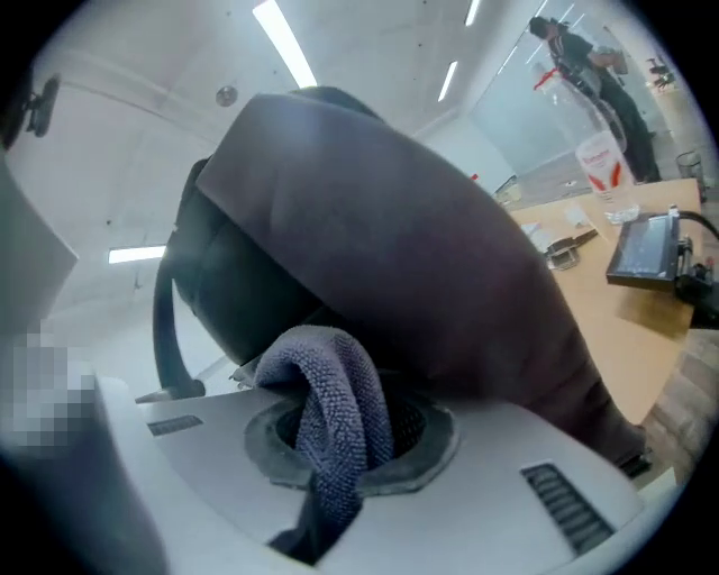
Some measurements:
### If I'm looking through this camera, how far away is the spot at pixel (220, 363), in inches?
102.5 inches.

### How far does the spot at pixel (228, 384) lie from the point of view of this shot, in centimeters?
248.0 centimeters.

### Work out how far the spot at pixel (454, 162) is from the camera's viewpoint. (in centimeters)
379.8 centimeters.

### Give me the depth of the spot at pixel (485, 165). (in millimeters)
3562 millimeters.

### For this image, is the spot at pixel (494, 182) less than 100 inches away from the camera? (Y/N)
N.

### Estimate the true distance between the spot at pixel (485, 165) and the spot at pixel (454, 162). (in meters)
0.960 meters.

